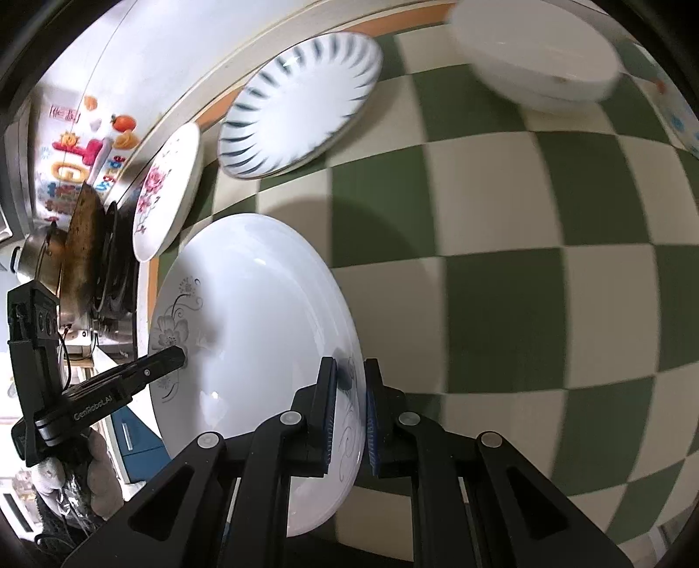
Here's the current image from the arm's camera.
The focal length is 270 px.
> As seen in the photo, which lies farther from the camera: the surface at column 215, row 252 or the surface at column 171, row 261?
The surface at column 171, row 261.
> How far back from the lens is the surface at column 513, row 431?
About 11.5 cm.
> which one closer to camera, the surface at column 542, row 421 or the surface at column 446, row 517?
The surface at column 446, row 517.
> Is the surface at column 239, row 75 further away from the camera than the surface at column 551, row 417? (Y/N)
Y.
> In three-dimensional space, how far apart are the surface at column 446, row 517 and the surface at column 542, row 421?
About 11.2 cm.
